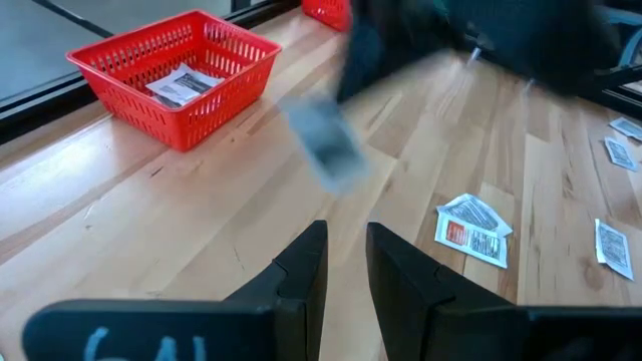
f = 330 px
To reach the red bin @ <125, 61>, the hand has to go left.
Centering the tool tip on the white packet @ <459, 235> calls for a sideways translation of 11.0 cm to the right.
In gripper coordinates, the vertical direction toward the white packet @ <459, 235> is down.
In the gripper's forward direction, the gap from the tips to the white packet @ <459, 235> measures 15.7 cm.
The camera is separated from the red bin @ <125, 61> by 30.1 cm.
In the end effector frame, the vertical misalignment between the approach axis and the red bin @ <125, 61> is 6.0 cm up.
